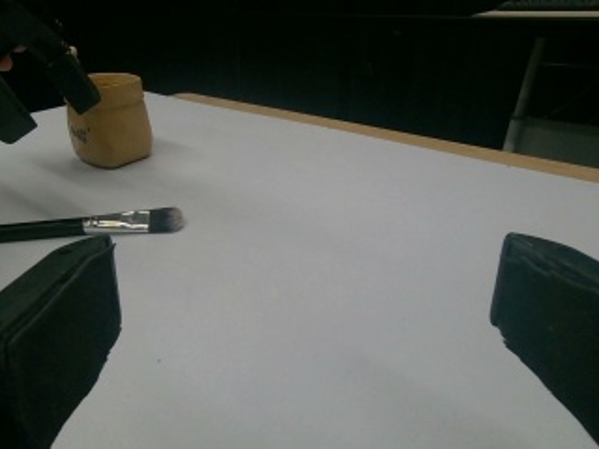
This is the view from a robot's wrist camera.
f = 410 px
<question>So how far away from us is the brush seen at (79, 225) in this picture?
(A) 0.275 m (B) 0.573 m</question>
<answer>(A)</answer>
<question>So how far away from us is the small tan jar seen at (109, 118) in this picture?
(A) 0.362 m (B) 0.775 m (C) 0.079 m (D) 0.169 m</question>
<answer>(A)</answer>
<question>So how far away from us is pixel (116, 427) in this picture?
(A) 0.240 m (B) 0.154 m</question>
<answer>(B)</answer>
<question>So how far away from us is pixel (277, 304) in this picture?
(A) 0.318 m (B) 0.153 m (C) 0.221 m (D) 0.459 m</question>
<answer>(C)</answer>
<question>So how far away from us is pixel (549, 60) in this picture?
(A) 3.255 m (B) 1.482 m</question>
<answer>(B)</answer>
